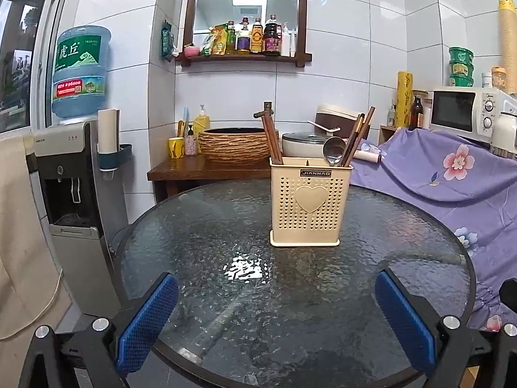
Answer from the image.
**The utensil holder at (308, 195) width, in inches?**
Best guess: 5.2 in.

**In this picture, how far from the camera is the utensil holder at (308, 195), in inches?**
16.4 in from the camera.

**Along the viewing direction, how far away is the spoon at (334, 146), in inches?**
The spoon at (334, 146) sits about 17.7 in away.

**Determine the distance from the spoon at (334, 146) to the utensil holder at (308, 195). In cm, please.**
I'd say 11.3 cm.

